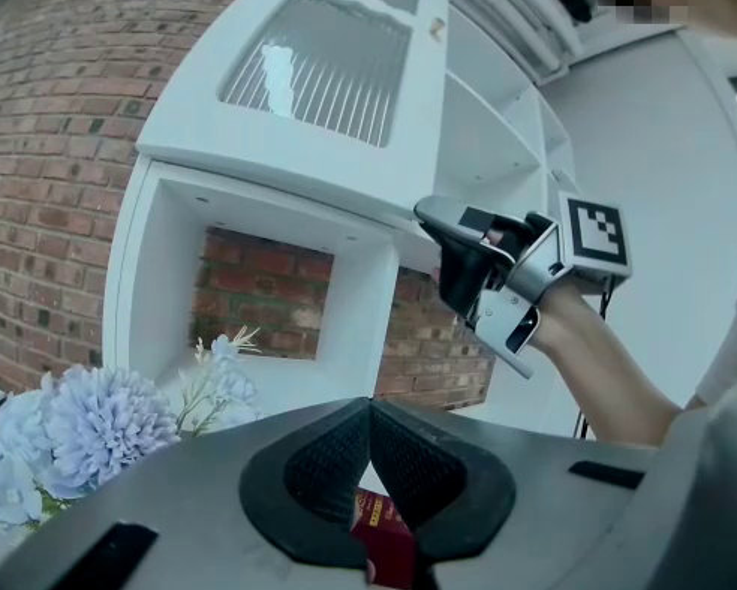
Camera distance of pixel (412, 373) in metres? No need to be exact.
0.68 metres.
Camera distance of pixel (475, 192) in metres? No need to be exact.
0.61 metres.
Camera distance of pixel (354, 131) in metres? No need to be exact.
0.21 metres.
